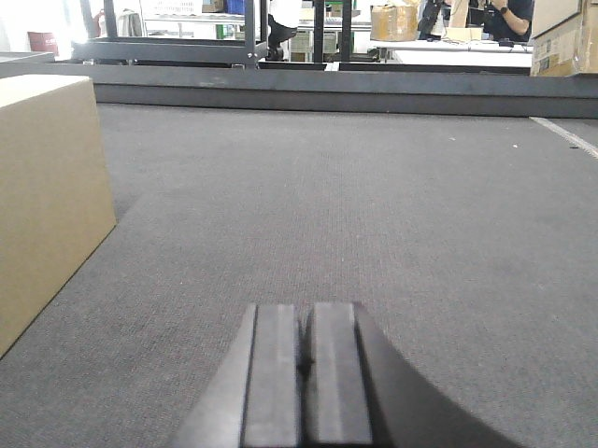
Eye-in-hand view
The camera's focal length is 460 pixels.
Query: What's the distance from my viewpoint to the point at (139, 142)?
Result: 76.0 centimetres.
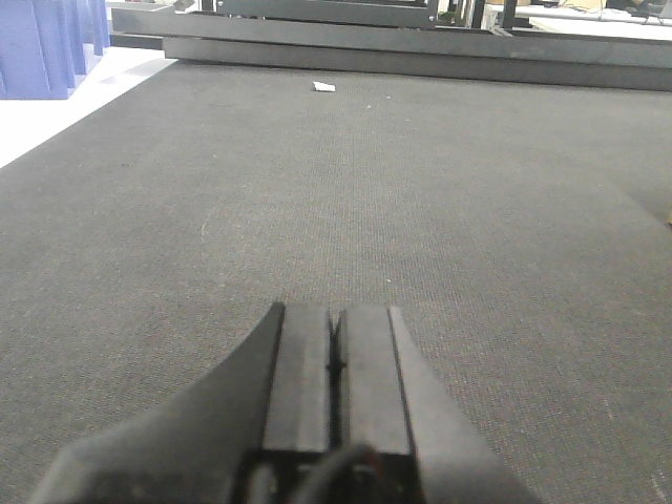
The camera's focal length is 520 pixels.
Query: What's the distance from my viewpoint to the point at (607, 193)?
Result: 52.3 centimetres.
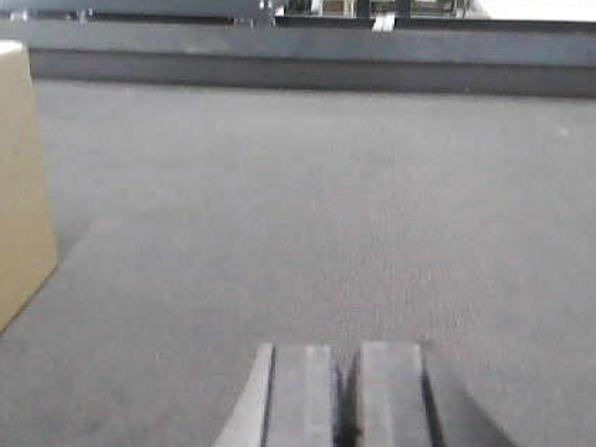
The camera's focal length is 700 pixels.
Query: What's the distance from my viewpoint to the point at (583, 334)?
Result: 41.7 centimetres.
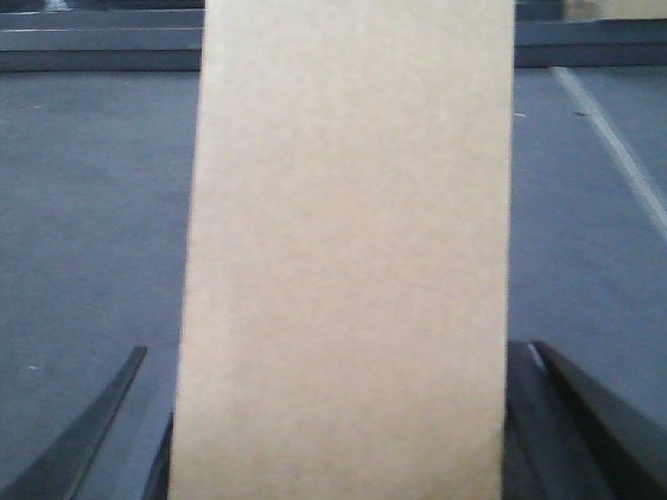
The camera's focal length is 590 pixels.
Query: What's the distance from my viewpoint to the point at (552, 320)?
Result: 54.7 centimetres.
